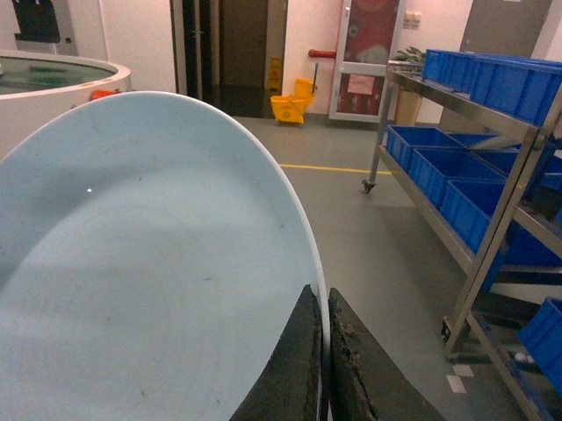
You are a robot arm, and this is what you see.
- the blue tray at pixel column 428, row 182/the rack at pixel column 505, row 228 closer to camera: The rack
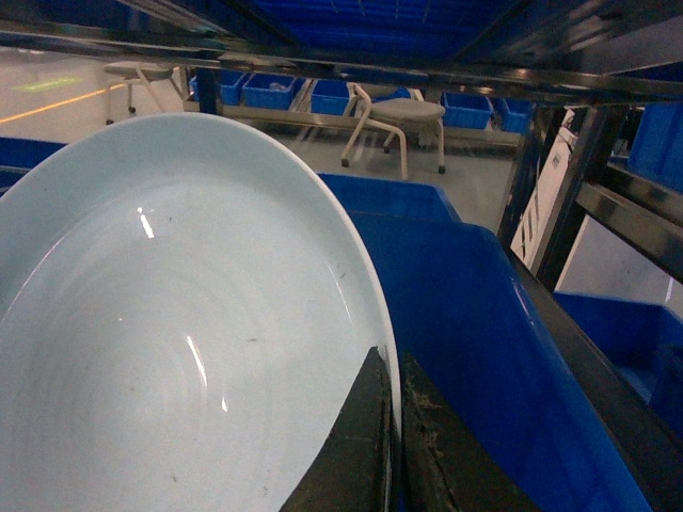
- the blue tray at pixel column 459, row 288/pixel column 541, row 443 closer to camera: Pixel column 541, row 443
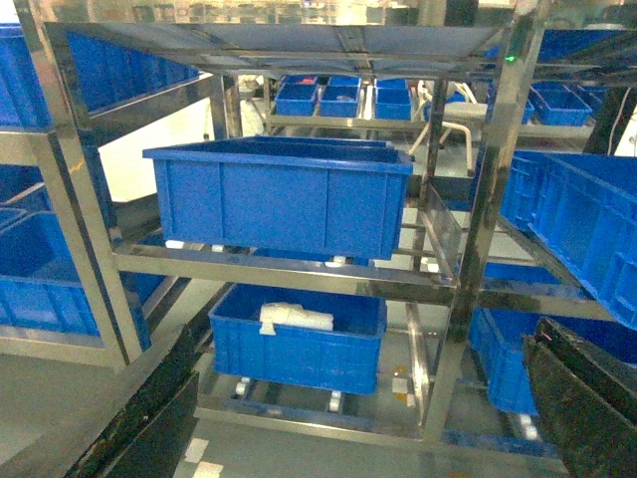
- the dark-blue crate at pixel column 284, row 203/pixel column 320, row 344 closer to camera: The dark-blue crate at pixel column 284, row 203
